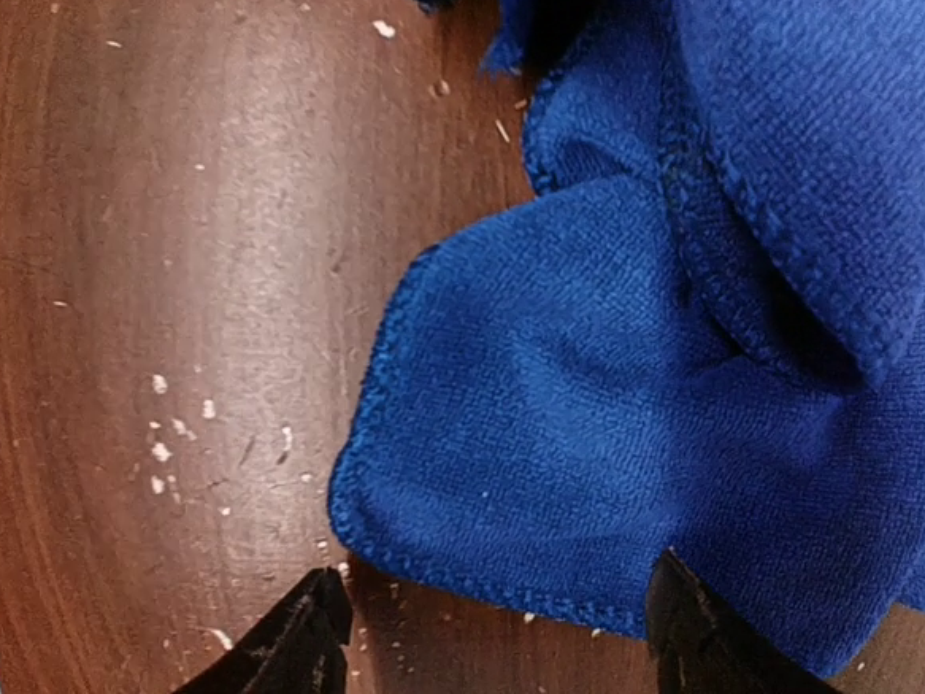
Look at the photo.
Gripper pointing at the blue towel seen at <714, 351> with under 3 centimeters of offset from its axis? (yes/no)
No

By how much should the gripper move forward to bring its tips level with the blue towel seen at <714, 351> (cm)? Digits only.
1.8

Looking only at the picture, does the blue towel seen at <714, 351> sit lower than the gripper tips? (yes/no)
No

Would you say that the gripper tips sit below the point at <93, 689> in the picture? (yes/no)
No

